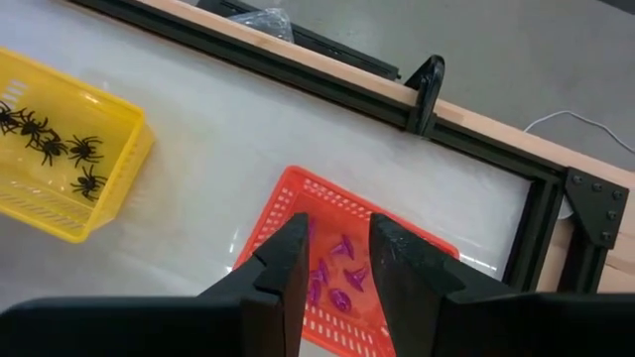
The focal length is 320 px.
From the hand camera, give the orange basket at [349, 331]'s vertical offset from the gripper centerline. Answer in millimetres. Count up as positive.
-168

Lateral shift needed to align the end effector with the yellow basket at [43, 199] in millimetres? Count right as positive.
-246

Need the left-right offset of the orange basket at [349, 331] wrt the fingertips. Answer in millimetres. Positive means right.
19

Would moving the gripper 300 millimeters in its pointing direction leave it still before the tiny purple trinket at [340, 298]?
No

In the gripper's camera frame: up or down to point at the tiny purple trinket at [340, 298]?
down

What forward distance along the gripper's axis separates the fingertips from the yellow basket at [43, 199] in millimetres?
155

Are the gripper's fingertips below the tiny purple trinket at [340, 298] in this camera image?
No

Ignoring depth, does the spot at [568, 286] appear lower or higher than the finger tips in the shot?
Lower

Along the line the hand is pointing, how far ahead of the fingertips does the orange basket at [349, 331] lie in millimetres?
119

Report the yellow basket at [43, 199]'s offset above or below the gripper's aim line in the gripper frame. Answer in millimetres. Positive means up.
-59

